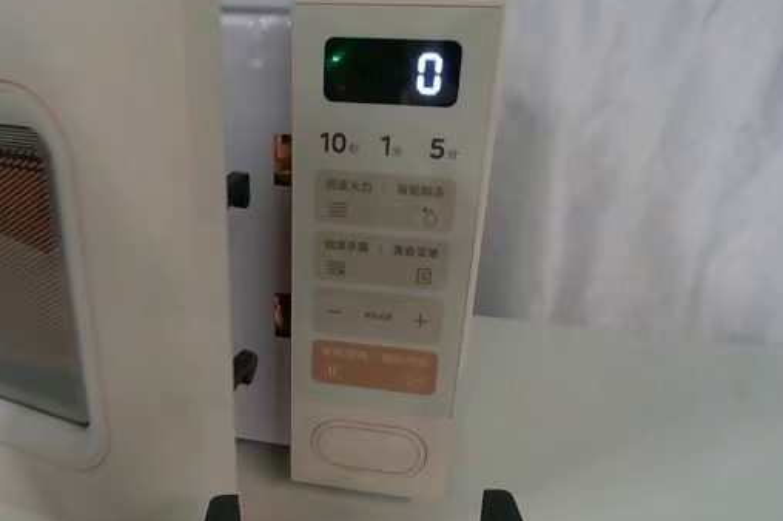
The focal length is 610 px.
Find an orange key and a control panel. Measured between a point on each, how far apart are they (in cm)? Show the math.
Orange key: pixel (372, 366), depth ≈ 28.5 cm
Control panel: pixel (387, 244), depth ≈ 26.1 cm
Gap in the image plane ≈ 5.5 cm
Depth gap = 28.5 - 26.1 = 2.4 cm
Total distance = √(gap in the image plane² + depth gap²) = √(5.5² + 2.4²) = 6.0 cm
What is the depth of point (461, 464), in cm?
36.2
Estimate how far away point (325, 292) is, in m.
0.28
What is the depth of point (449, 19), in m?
0.22
